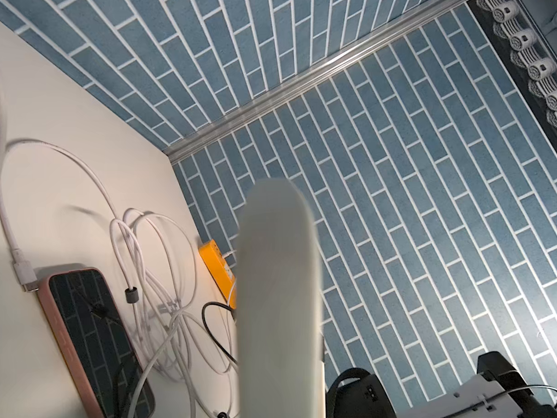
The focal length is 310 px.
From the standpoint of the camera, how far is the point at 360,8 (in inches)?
26.95

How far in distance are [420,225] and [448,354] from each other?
0.916 feet

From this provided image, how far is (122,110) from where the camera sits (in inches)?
23.62

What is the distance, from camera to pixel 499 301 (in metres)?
0.688

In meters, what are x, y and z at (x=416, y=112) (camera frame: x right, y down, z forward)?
(0.330, -0.212, 0.768)

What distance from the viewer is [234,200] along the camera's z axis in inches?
30.84

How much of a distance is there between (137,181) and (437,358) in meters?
0.718

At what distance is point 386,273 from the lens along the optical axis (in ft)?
2.364

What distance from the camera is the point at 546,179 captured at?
0.715 meters

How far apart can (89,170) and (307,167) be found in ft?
1.645

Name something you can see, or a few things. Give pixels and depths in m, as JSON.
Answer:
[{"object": "pink phone", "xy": [98, 358], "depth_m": 0.248}]

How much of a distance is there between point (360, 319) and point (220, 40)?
618 mm

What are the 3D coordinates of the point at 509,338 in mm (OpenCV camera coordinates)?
(514, 271, 675)

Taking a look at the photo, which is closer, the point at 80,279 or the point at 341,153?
the point at 80,279

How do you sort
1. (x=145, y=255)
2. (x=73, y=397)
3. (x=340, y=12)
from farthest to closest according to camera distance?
(x=340, y=12)
(x=145, y=255)
(x=73, y=397)

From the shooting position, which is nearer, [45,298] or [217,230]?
[45,298]

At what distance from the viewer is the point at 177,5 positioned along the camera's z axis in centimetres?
47.4

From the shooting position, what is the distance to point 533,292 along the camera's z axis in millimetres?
683
